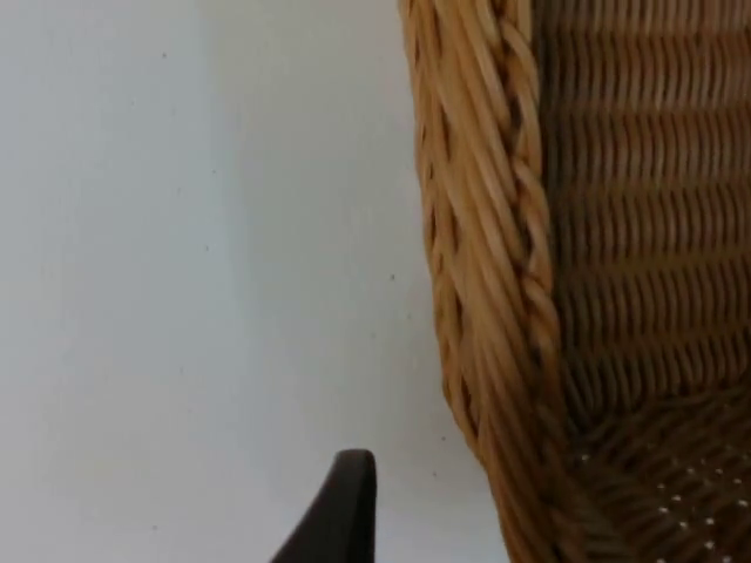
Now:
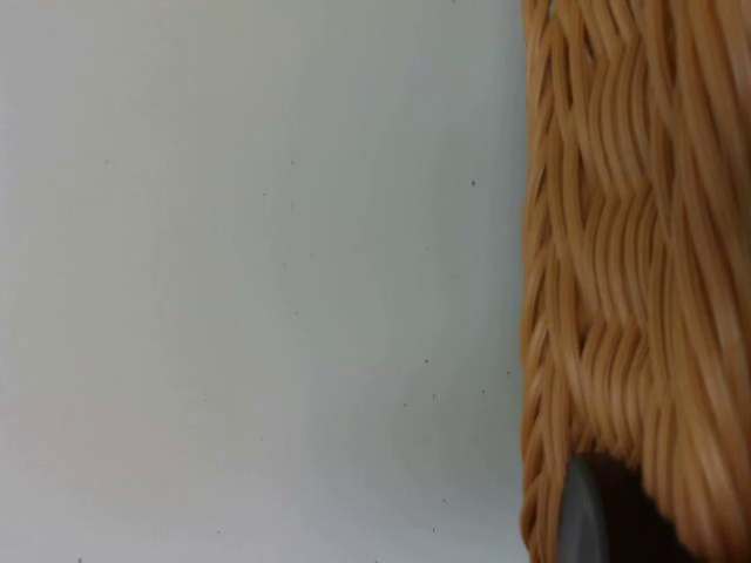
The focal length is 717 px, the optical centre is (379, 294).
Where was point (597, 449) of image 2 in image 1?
moved
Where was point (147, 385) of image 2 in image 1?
[23, 355]
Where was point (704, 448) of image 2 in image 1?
moved
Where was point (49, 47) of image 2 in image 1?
out of view
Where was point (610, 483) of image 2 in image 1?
on the gripper
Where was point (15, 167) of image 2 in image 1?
out of view
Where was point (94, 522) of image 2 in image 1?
out of view
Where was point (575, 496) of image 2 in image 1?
on the gripper
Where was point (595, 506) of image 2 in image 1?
on the gripper
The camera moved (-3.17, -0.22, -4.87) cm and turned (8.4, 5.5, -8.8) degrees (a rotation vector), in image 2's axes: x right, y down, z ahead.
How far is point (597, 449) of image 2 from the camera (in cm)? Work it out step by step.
Match in image 1: it moved, so can't triangulate
Estimated depth ~ 13.6 cm
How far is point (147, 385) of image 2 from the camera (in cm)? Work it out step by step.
Match in image 1: (23, 355)
Lens distortion: small
Corrected for the turn = (23, 355) rotated by (-8.4, -5.5, 8.8) degrees = (-89, 404)
Parallax in x = -89 - 147 = -236 px
Pixels from centre = -89 - 379 = -468 px
Depth = (focal length * move right - pixels from centre * move ahead) / parallax = (717 * (-3.17) - (-468) * (-4.87)) / (-236) = (-2272.89 - 2279.16) / (-236) = -4552.05 / (-236) = 19.3 cm
